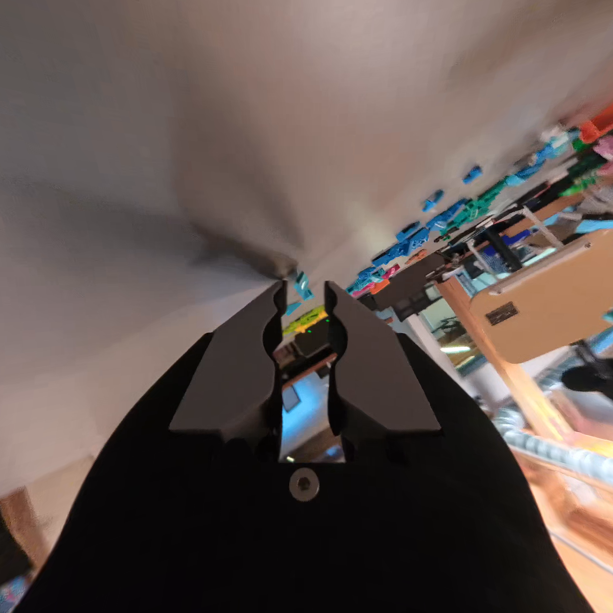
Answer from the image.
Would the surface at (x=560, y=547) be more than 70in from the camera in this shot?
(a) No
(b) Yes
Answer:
(b) Yes
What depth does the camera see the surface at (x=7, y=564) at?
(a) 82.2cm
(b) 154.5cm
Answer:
(b) 154.5cm
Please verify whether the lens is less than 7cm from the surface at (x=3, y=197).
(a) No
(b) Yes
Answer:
(b) Yes
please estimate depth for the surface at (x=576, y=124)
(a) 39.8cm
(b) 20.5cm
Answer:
(b) 20.5cm
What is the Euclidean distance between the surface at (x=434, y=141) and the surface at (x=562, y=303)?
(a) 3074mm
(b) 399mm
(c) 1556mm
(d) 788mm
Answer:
(d) 788mm
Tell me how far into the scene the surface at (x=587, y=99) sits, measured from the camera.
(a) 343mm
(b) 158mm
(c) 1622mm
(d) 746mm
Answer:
(b) 158mm
